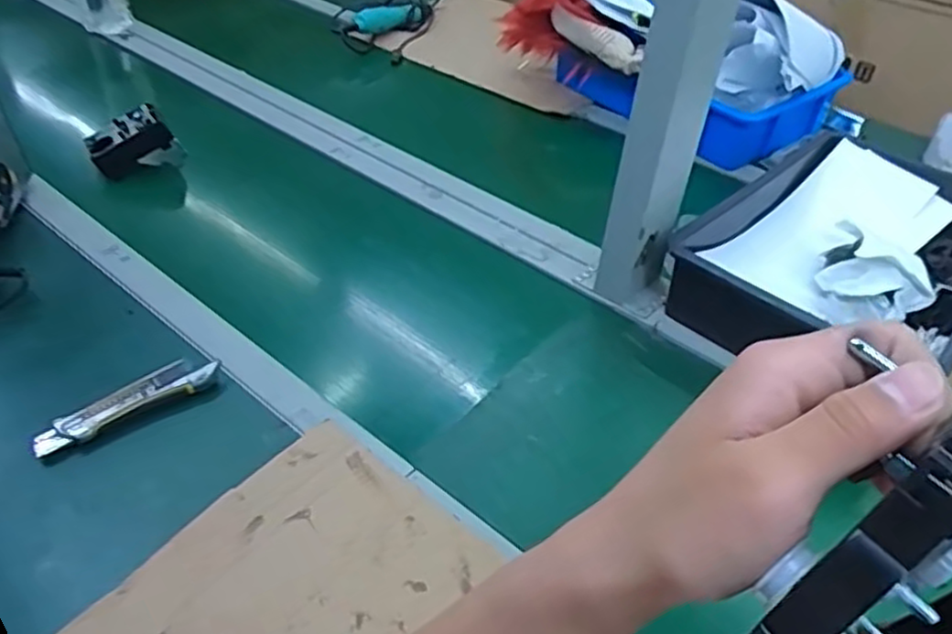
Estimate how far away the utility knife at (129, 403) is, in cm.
60.6
